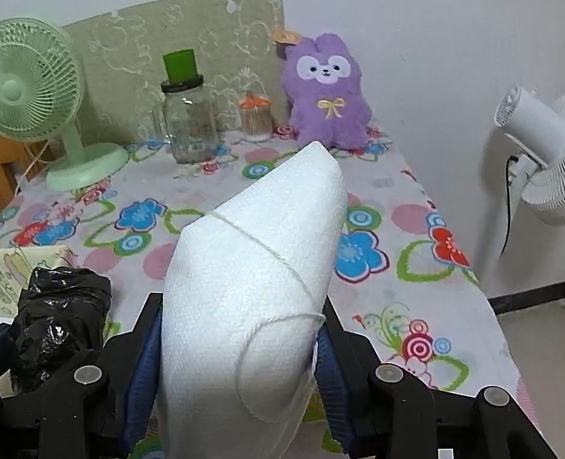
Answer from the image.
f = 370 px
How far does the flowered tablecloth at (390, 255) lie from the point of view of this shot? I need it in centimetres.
About 38 centimetres.
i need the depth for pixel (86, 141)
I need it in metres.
About 0.72 metres.
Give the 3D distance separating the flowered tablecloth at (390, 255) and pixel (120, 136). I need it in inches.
About 24 inches.
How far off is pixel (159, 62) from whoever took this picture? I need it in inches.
About 25 inches.
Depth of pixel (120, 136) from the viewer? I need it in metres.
About 0.72 metres.
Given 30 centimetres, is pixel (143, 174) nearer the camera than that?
No.
